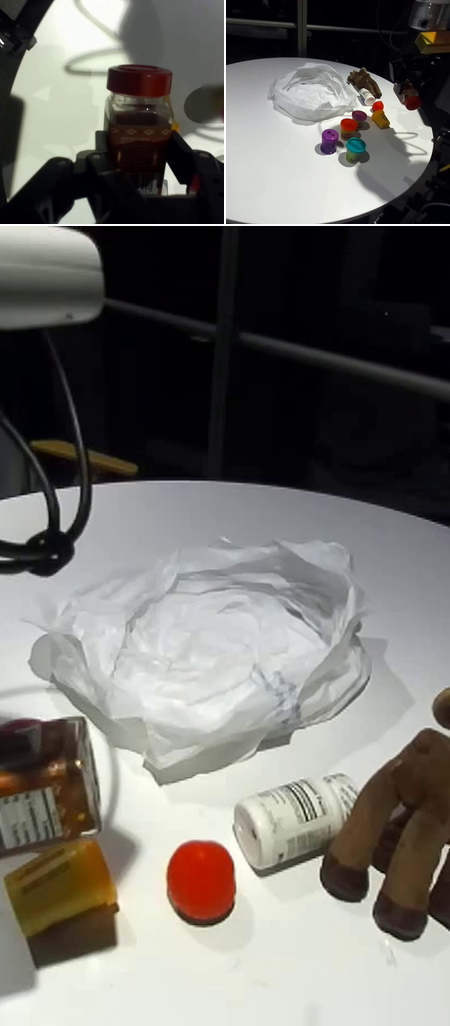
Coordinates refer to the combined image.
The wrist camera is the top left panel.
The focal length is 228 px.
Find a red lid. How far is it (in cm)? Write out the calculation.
Position in the image: (139, 81)
Opposite edges: (107, 78), (171, 83)
Size in pixels = √((171 − 107)² + (83 − 78)²) = 64 px
Actual size ≈ 4.1 cm
Depth = focal length × actual size / size in pixels = 228 × 4.1 / 64 = 14.6 cm
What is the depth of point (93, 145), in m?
0.353
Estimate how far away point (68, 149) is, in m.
0.363
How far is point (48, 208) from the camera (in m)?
0.095
